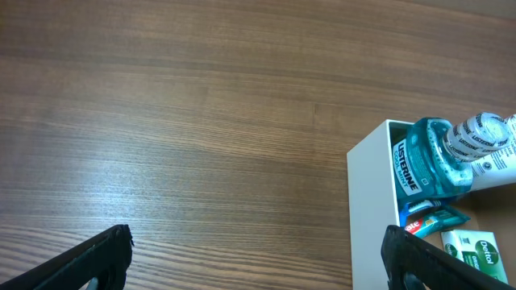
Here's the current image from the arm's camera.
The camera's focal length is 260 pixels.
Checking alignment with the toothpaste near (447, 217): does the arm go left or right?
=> In this image, the toothpaste near (447, 217) sits on the gripper's right.
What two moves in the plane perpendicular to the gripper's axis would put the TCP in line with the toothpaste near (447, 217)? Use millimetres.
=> Aligning the claw with the toothpaste near (447, 217) in the end effector's frame takes 240 mm to the right and 155 mm down.
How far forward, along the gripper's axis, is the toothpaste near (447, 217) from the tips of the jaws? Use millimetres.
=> Projected onto the approach axis, the distance from the fingertips to the toothpaste near (447, 217) comes to 185 mm.
